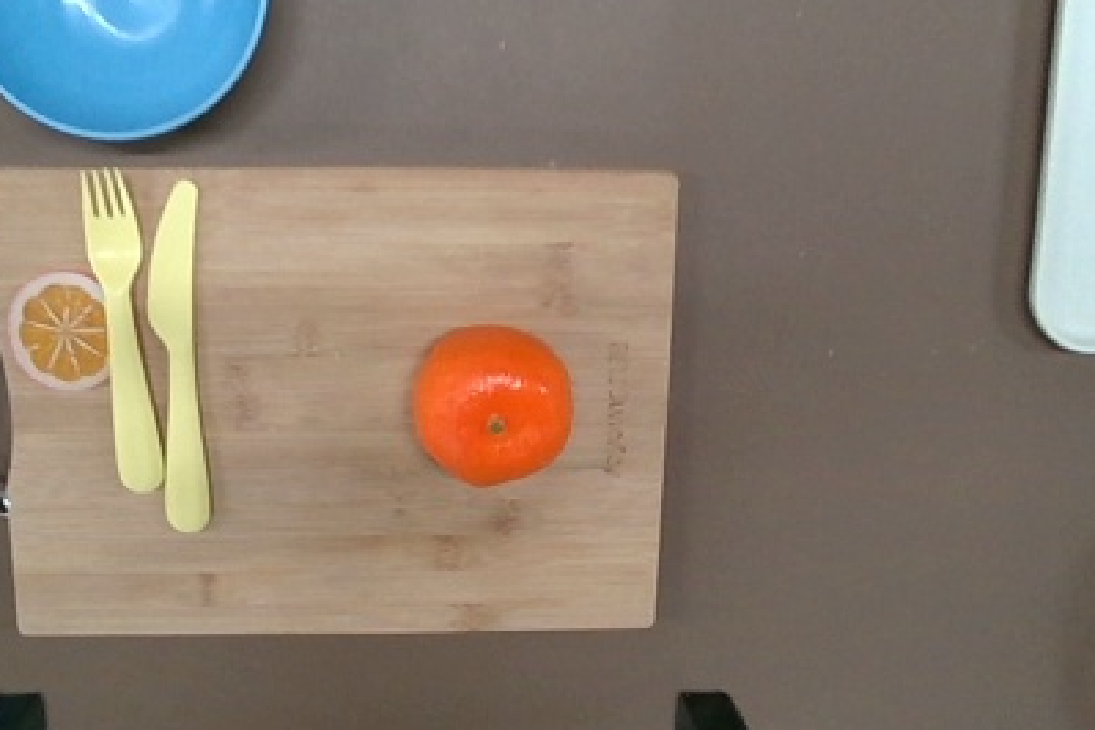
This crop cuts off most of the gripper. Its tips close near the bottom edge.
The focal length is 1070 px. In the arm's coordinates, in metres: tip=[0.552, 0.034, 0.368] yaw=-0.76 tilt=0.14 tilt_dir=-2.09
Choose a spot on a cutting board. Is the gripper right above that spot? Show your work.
Cutting board: at (333, 273)
Spot straight below the gripper: (384, 277)
Gap right in the picture ≈ -0.025 m
Gap up in the picture ≈ 0.003 m
Picture right, in the arm's axes = (cos(yaw), sin(yaw)) = (cos(-0.76), sin(-0.76)) = (0.725, -0.689)
Picture up, in the arm's axes = (-sin(yaw), cos(yaw)) = (0.689, 0.725)
Move = gap right × picture right + gap up × picture up = -0.025 × (0.725, -0.689) + 0.003 × (0.689, 0.725) = (-0.016, 0.019) m
New position = tip + move = (0.552, 0.034) + (-0.016, 0.019) = (0.536, 0.053) m
Length of the move = √((-0.016)² + 0.019²) = 0.025 m
Lined up (within 0.02 m)? 0.025 ≥ 0.02, so no
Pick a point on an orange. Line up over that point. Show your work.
Orange: at (492, 399)
Spot straight below the gripper: (384, 277)
Gap right in the picture ≈ 0.046 m
Gap up in the picture ≈ -0.046 m
Picture right, in the arm's axes = (cos(yaw), sin(yaw)) = (cos(-0.76), sin(-0.76)) = (0.725, -0.689)
Picture up, in the arm's axes = (-sin(yaw), cos(yaw)) = (0.689, 0.725)
Move = gap right × picture right + gap up × picture up = 0.046 × (0.725, -0.689) + (-0.046) × (0.689, 0.725) = (0.002, -0.065) m
New position = tip + move = (0.552, 0.034) + (0.002, -0.065) = (0.554, -0.031) m
Length of the move = √(0.002² + (-0.065)²) = 0.065 m
Lined up to begin with (within 0.02 m)? 0.065 ≥ 0.02, so no
